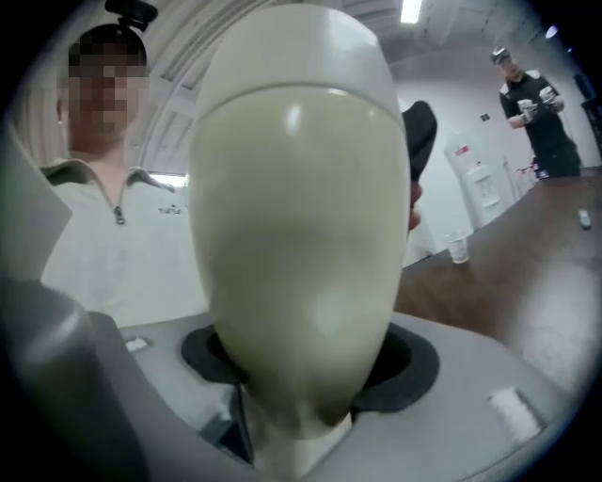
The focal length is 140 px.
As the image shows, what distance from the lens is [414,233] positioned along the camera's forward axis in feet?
4.448

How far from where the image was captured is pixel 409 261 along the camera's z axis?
1.427 meters

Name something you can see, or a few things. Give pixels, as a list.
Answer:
- bottle (296, 236)
